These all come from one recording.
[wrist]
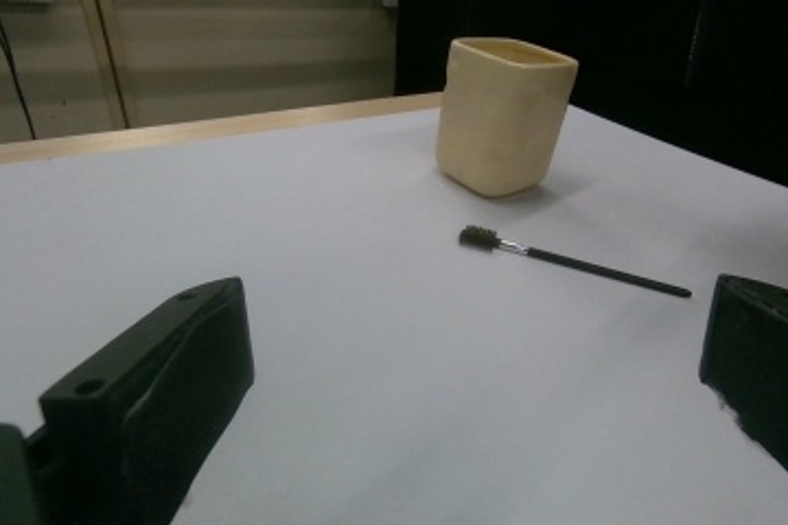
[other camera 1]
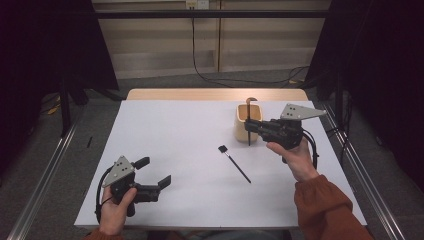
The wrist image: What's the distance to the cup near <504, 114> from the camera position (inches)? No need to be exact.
14

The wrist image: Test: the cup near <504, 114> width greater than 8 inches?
no

